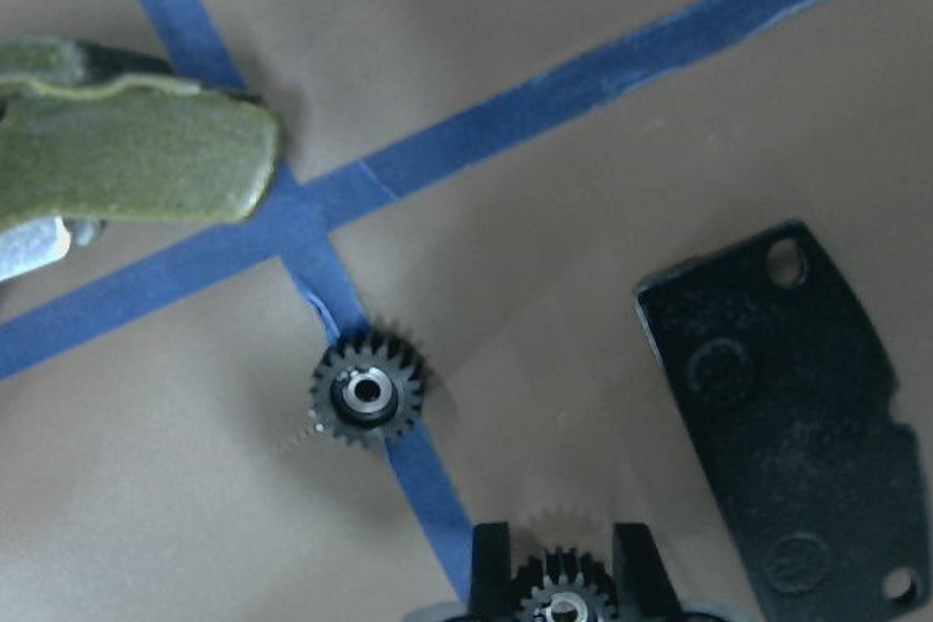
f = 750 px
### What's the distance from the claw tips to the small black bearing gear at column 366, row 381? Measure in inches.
2.3in

